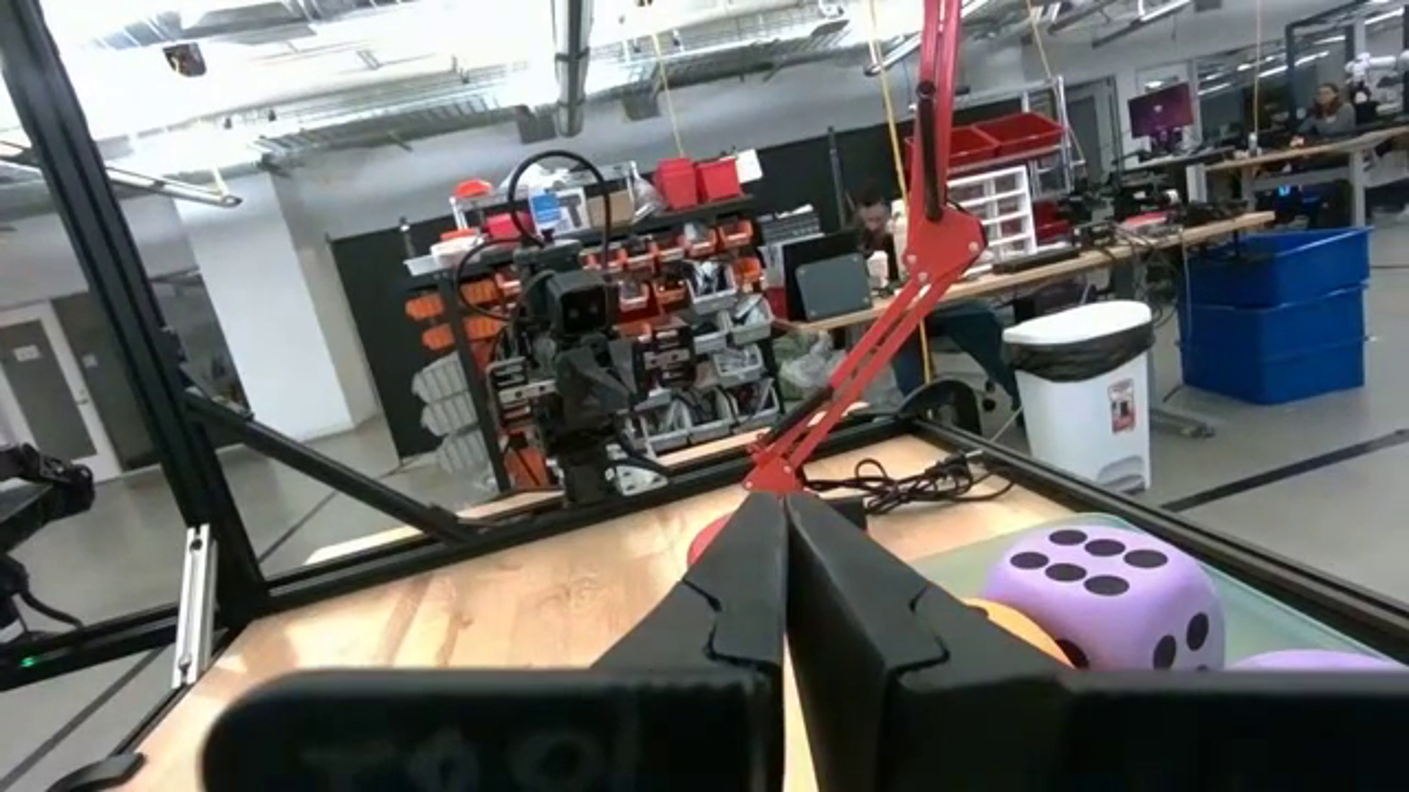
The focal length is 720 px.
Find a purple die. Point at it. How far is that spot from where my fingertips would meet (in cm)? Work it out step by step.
Where the fingertips would meet: at (785, 522), depth: about 10.9 cm
Purple die: at (1117, 595), depth: about 30.0 cm
Forward = object depth - fingertip depth = 30.0 - 10.9 = 19.1 cm
Right of the fingertips: about 15.9 cm
Down from the fingertips: about 6.4 cm
Distance = sqrt(forward^2 + right^2 + down^2) = sqrt(19.1^2 + 15.9^2 + 6.4^2) = 25.7 cm
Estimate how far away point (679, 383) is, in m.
2.275
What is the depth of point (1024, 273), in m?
2.255
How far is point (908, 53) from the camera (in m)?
4.706
